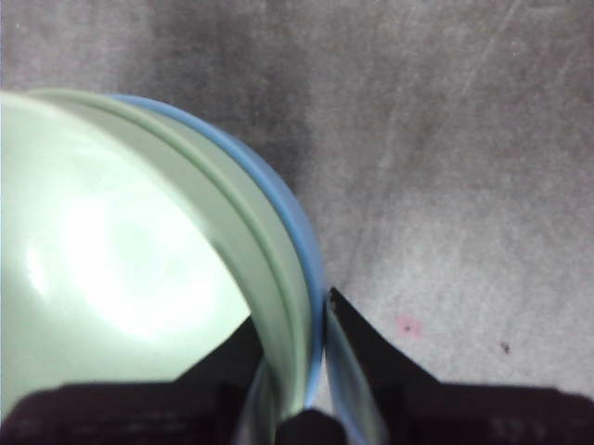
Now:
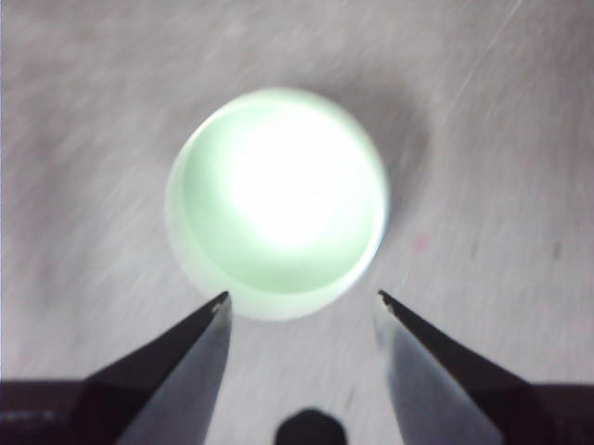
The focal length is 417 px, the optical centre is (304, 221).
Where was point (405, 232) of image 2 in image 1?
[380, 299]
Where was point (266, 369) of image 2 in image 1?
out of view
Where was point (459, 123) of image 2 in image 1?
[494, 97]
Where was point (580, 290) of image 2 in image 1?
out of view
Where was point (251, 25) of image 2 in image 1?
out of view
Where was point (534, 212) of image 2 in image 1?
out of view
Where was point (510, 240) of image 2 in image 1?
[572, 328]
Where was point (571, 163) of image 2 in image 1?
out of view
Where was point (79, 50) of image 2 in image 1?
out of view
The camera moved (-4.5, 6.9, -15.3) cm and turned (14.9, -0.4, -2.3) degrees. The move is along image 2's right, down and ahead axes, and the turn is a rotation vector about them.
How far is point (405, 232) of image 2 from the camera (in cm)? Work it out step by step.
Match in image 1: (380, 299)
Lens distortion: small
Corrected for the turn = (380, 299) rotated by (-14.9, 0.4, 2.3) degrees = (384, 424)
Disparity in y = 424 - 232 = 192 px
Pixels from centre = 424 - 221 = 203 px
Depth = (focal length * move down - pixels from centre * move ahead) / disparity = (417 * 6.9 - 203 * (-15.3)) / 192 = (2877.3 - (-3105.9)) / 192 = 5983.2 / 192 = 31.2 cm
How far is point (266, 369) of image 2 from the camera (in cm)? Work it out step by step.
Match in image 1: out of view, so can't triangulate
Depth by eye ~ 33.9 cm
